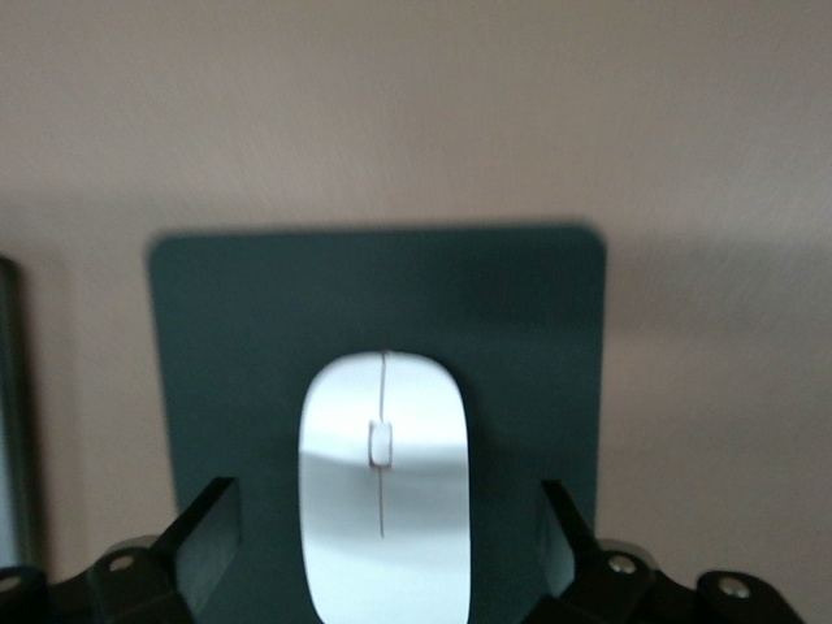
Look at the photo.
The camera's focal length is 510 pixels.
The separation between the fingertips and the phone measures 6.1 inches.
Depth aside, aligning with the mouse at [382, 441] needs a move of 0.1 inches to the left and 0.9 inches up.
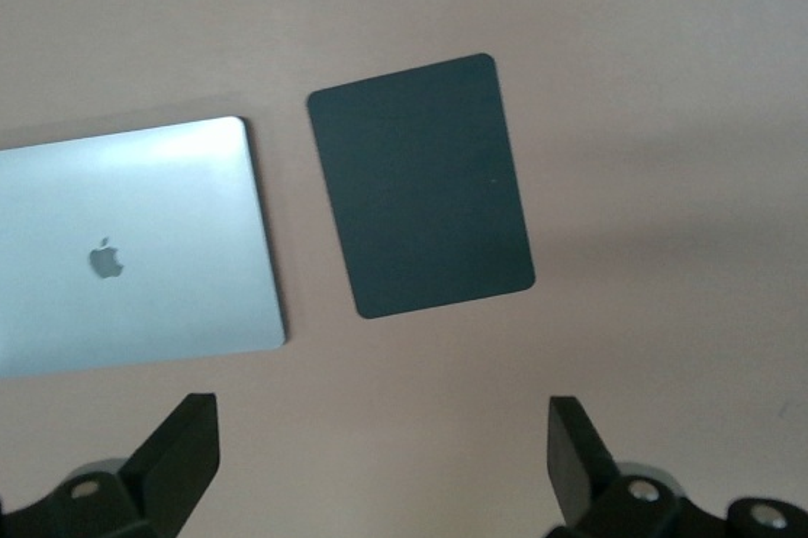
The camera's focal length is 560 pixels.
The separation between the fingertips and the laptop at [109, 250] measures 17.2 inches.
